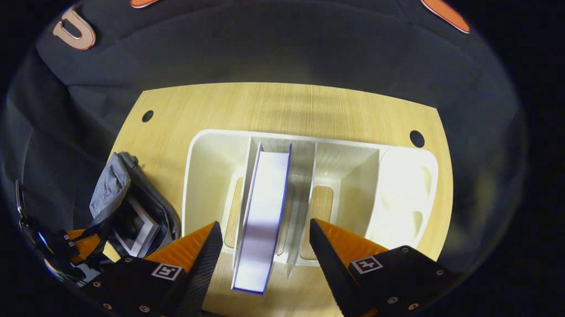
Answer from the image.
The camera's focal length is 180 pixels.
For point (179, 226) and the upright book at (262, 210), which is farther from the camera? point (179, 226)
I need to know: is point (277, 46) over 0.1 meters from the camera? yes
